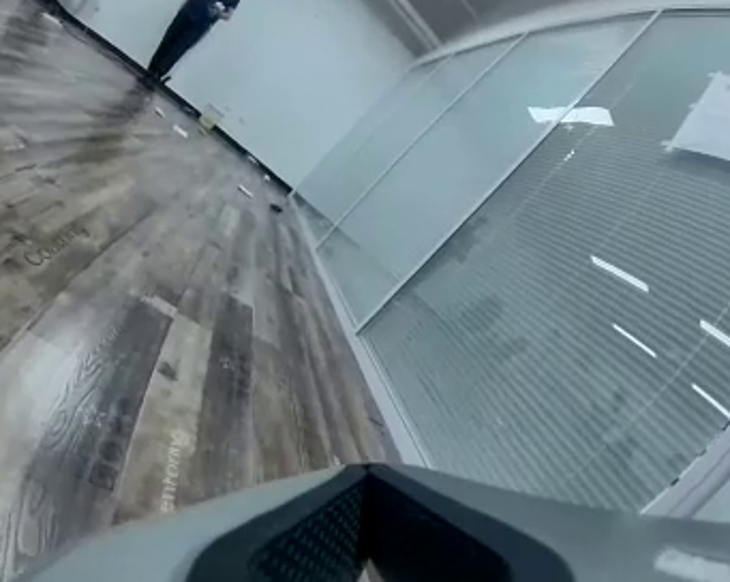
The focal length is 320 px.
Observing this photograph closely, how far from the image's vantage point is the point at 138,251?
0.690 m

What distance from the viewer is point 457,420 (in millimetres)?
871

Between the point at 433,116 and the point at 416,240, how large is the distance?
54.30 inches

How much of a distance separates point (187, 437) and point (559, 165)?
142.8cm

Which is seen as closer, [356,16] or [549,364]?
[549,364]

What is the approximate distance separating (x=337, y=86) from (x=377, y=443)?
175.94 inches

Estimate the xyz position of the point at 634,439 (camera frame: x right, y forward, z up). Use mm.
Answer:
(578, 534, -306)

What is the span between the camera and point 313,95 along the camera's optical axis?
3.940 m

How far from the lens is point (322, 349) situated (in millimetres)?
1070

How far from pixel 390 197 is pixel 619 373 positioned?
1.615m

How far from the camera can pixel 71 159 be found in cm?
73.1

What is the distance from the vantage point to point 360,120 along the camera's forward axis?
157.94 inches

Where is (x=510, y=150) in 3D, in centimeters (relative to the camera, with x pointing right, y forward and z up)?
(67.4, 139.5, 66.0)

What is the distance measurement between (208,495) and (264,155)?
4464 millimetres

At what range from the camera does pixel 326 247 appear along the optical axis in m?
2.281

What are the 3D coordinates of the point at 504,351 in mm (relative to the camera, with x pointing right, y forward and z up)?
(404, 889, -173)

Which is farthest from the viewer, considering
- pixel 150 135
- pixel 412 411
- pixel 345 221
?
pixel 345 221

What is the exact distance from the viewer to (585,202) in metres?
0.955

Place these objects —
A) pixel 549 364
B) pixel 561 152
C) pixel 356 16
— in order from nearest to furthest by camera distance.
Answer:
pixel 549 364, pixel 561 152, pixel 356 16

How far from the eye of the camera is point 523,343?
2.824ft

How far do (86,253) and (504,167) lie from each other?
1514 millimetres

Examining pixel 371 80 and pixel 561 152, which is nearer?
pixel 561 152

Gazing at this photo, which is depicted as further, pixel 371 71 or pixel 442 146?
pixel 371 71
